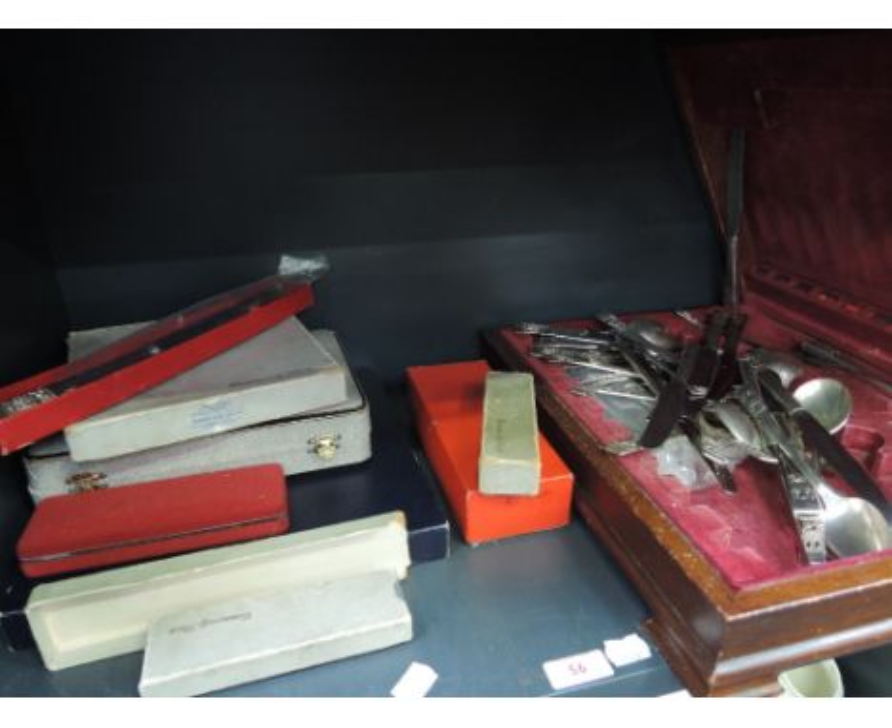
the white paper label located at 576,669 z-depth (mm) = 459
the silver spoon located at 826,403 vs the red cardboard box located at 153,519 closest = red cardboard box
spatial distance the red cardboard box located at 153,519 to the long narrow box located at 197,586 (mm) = 54
